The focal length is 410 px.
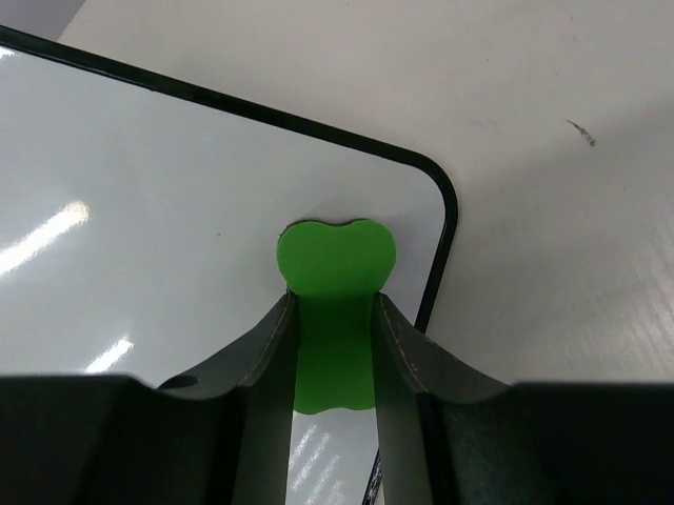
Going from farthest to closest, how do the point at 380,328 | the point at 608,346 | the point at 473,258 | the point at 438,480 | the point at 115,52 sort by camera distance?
the point at 115,52, the point at 473,258, the point at 608,346, the point at 380,328, the point at 438,480

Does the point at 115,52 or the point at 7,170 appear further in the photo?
the point at 115,52

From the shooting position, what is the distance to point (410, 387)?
7.0 centimetres

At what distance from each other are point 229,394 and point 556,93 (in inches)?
6.47

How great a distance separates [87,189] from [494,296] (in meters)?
0.154

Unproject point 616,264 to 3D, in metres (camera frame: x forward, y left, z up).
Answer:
(0.144, -0.099, -0.002)

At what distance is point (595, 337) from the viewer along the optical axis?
0.478ft

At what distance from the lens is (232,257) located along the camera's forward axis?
0.518ft

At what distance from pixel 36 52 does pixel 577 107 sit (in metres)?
0.184

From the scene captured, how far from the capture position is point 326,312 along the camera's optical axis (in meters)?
0.149

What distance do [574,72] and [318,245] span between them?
0.392 ft

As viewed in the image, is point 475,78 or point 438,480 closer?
point 438,480

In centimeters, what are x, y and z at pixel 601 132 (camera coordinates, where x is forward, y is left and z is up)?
(15.1, -9.8, 4.7)

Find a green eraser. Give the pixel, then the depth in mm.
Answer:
[335, 254], 143 mm

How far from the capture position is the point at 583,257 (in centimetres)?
15.0

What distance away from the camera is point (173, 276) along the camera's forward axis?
15.3 cm

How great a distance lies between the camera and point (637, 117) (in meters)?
0.145

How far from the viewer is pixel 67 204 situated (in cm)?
13.6
